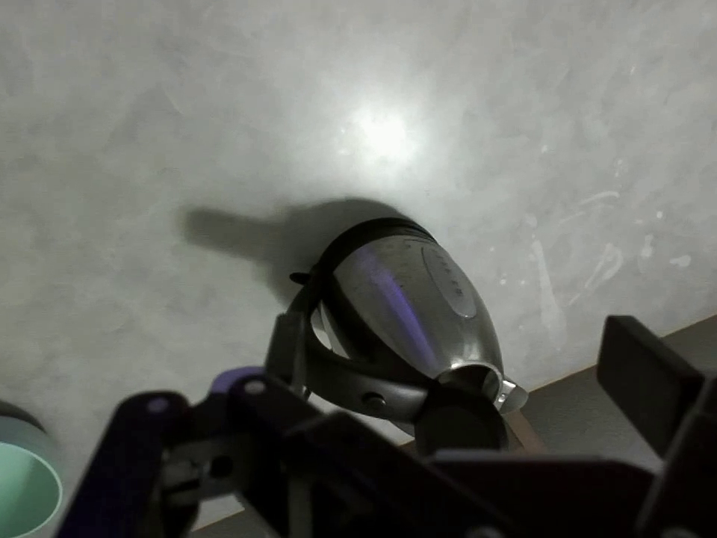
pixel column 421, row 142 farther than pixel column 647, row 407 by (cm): 44
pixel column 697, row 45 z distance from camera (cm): 61
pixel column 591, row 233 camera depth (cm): 69
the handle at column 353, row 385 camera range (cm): 41
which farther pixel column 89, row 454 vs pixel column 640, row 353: pixel column 89, row 454
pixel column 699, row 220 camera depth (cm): 73
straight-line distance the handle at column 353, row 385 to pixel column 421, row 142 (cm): 28
